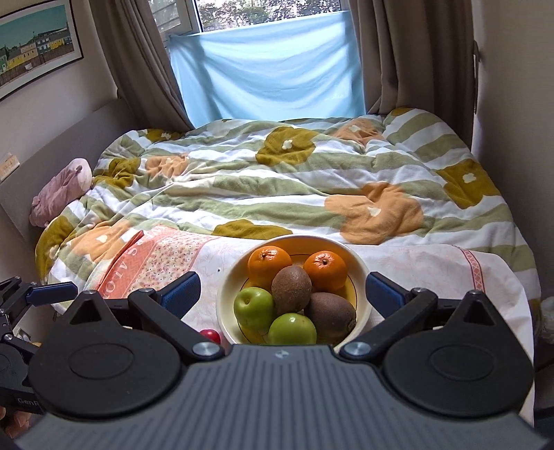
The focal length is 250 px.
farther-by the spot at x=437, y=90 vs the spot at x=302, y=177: 13.6 cm
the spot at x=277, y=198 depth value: 82.8 cm
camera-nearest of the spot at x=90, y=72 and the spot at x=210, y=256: The spot at x=210, y=256
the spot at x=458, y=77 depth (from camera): 93.0 cm
